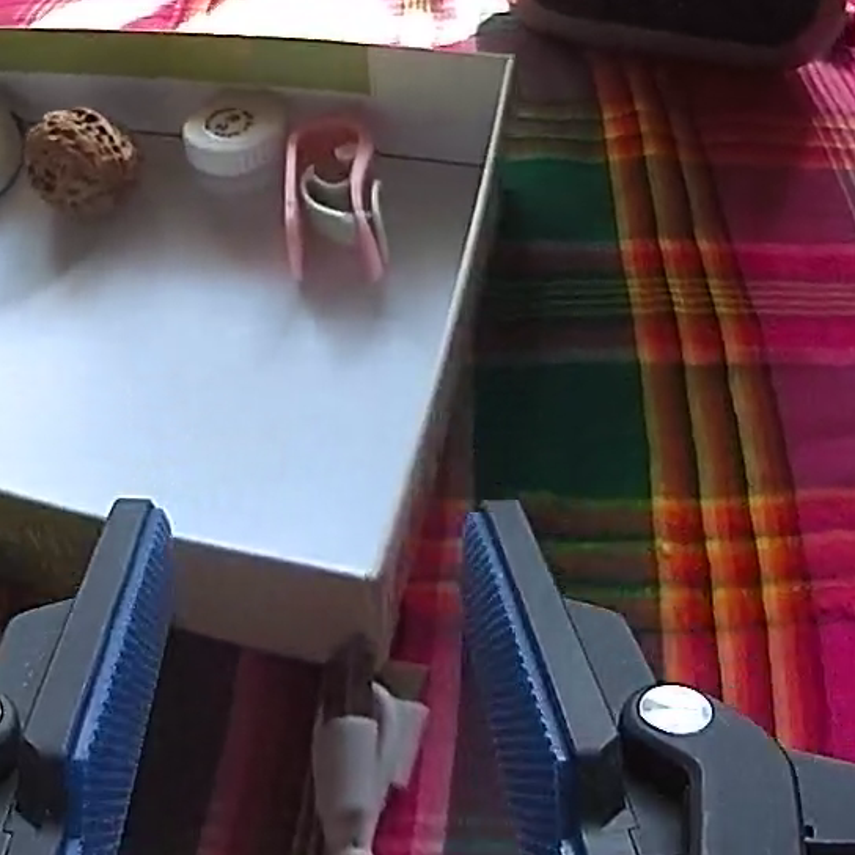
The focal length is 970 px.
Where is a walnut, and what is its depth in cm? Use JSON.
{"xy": [79, 157], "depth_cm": 23.5}
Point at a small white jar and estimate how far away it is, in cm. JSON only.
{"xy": [223, 139], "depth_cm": 24.3}
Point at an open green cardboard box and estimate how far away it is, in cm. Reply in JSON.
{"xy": [409, 488], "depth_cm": 14.9}
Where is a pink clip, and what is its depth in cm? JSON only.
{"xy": [333, 212], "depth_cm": 22.5}
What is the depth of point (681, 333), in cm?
20.7
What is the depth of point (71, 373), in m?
0.214
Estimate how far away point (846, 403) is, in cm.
18.8
